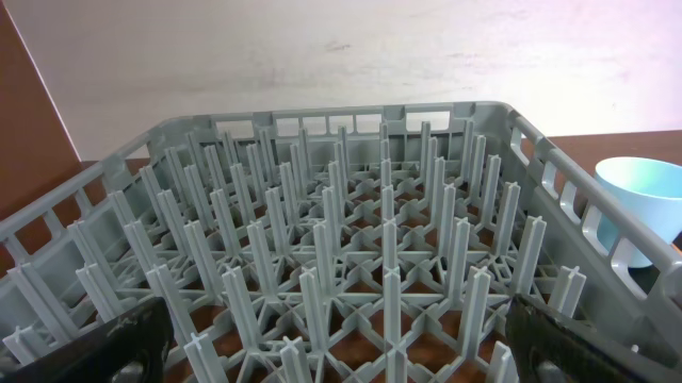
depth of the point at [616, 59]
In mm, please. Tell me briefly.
In camera coordinates, the point at [616, 59] has a depth of 533 mm.
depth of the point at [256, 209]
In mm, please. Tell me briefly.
In camera coordinates, the point at [256, 209] has a depth of 436 mm.
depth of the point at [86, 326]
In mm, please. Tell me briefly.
In camera coordinates, the point at [86, 326] has a depth of 298 mm.
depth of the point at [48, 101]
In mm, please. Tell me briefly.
In camera coordinates, the point at [48, 101] has a depth of 613 mm.
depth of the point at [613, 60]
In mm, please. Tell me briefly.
In camera coordinates, the point at [613, 60] has a depth of 534 mm.
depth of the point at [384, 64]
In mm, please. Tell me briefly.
In camera coordinates, the point at [384, 64] has a depth of 557 mm.
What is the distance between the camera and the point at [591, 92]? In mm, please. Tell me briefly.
From the viewpoint of this photo, the point at [591, 92] is 560 mm away.
